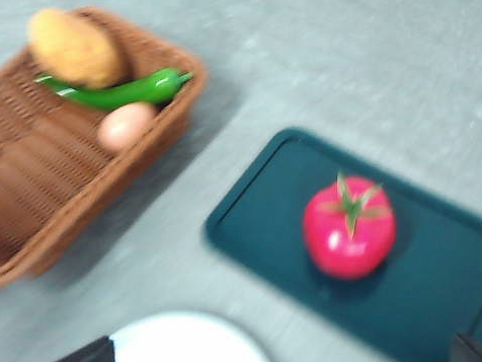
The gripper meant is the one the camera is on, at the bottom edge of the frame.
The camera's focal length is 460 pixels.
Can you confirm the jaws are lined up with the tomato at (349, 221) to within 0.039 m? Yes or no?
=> No
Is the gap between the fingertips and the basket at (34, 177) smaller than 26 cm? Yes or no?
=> No
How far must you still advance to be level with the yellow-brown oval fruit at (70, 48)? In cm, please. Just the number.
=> 37.6
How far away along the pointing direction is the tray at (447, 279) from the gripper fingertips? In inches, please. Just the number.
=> 10.2
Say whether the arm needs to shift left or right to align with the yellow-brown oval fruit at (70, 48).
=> left
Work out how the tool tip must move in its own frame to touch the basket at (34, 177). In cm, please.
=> left by 25.6, then down by 4.0, then forward by 36.2
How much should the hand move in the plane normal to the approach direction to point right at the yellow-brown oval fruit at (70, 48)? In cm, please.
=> left by 20.4, then up by 8.4
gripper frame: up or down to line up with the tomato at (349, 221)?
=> down
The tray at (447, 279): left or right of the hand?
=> right
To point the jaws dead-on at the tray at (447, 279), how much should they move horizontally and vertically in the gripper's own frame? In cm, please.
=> right by 14.5, then down by 10.6
